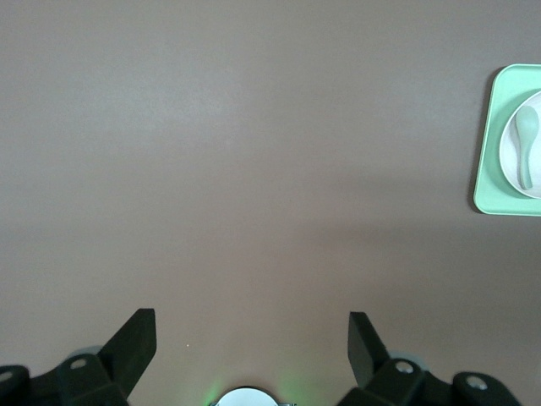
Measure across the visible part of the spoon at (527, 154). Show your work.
Physical size: about 14.8 cm
Opposite edges: (527, 106), (527, 189)
Apparent size = 189 - 106 = 83 px
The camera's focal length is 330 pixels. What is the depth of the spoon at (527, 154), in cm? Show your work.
Depth = focal length * physical size / apparent size = 330 * 14.8 / 83 = 58.8 cm
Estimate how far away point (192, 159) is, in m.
0.609
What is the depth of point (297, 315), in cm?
66.9
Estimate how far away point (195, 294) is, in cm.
66.3
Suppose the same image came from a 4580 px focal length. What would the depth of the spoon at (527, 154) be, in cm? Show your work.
Depth = focal length * physical size / apparent size = 4580 * 14.8 / 83 = 816.7 cm
